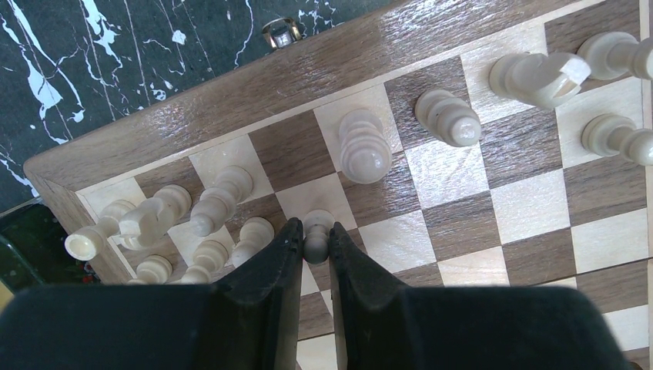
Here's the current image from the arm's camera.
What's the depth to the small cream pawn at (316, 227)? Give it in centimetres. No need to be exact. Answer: 14 cm.
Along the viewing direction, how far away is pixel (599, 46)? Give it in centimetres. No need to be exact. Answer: 12 cm.
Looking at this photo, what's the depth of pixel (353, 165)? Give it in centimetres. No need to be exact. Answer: 10 cm.
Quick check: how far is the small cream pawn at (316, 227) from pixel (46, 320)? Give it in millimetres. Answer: 108 mm.
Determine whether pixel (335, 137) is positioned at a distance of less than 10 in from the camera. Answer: Yes.
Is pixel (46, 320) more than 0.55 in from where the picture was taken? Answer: Yes.
